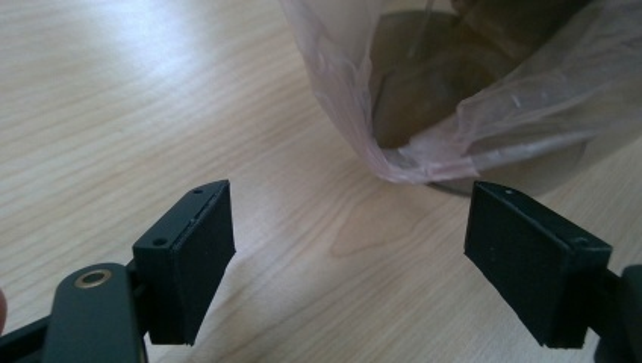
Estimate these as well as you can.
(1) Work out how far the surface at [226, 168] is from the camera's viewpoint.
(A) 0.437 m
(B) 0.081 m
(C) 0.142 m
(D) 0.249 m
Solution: (C)
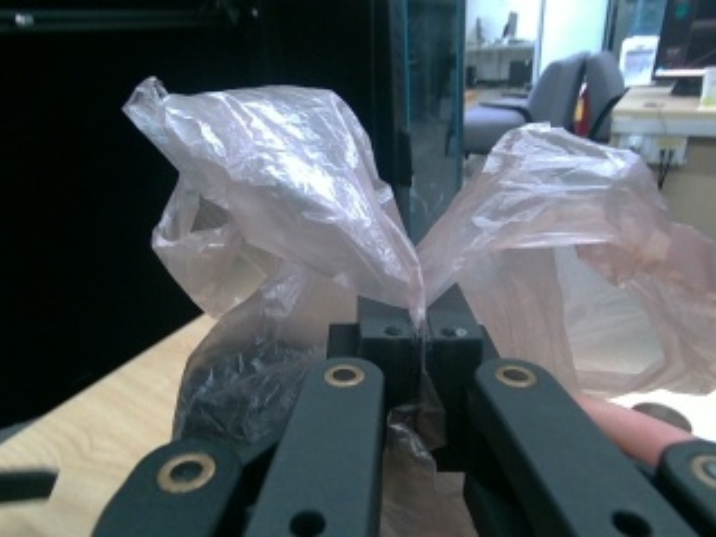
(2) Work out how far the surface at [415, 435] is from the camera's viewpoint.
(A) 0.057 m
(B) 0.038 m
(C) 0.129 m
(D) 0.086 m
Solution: (D)
